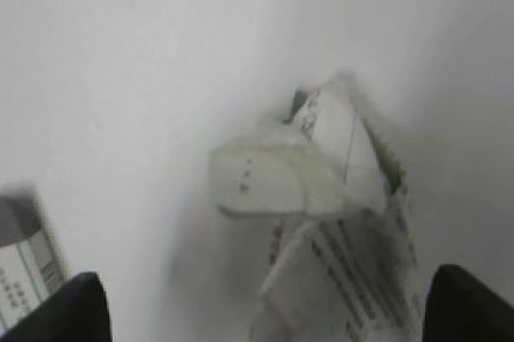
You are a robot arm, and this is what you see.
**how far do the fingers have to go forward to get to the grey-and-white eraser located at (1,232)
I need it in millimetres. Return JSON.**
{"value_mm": 32}

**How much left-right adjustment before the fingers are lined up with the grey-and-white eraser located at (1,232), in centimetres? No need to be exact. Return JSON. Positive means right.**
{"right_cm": -7}

